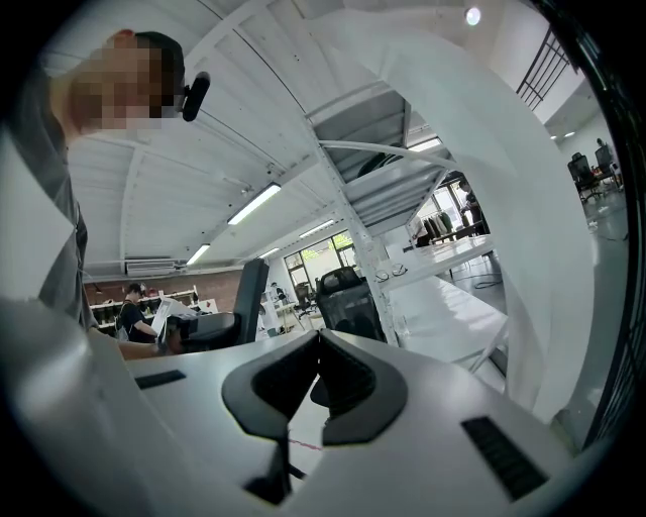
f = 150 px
The distance from the handset located at (249, 294) to the spot at pixel (235, 191) is 2.80 m.
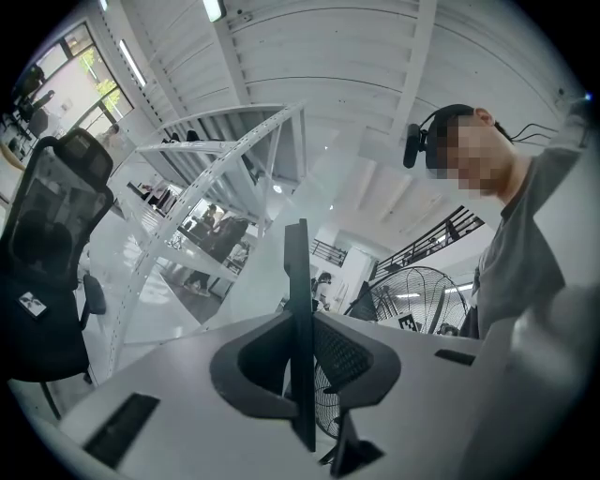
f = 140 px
The distance from the handset located at (298, 273) to the spot at pixel (275, 273) is 0.61 m.
